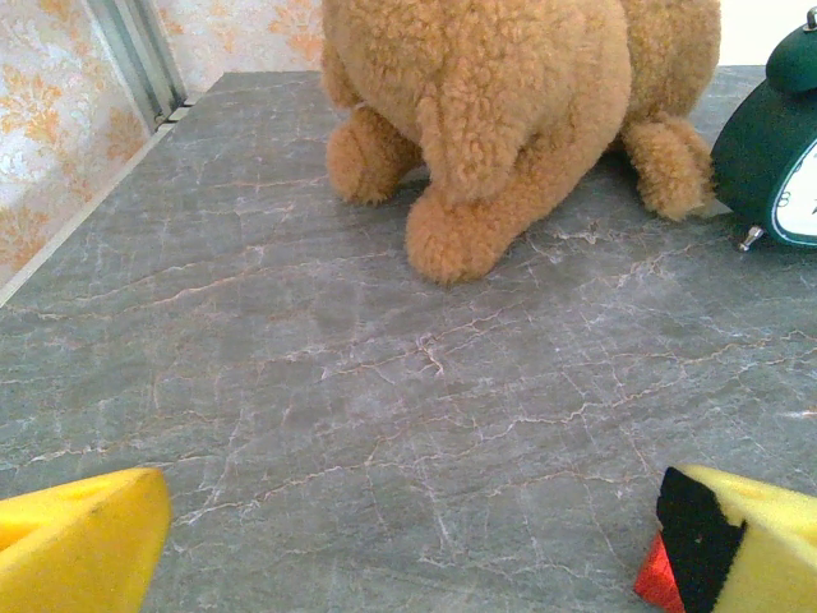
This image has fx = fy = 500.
Operator: Does moving the green alarm clock leftward, as the camera sees it, eat into the gap between it and the brown plush toy?
Robot: yes
Operator: If the green alarm clock and the brown plush toy swapped places, on which side of the green alarm clock would the brown plush toy then be in the image, right or left?
Robot: right
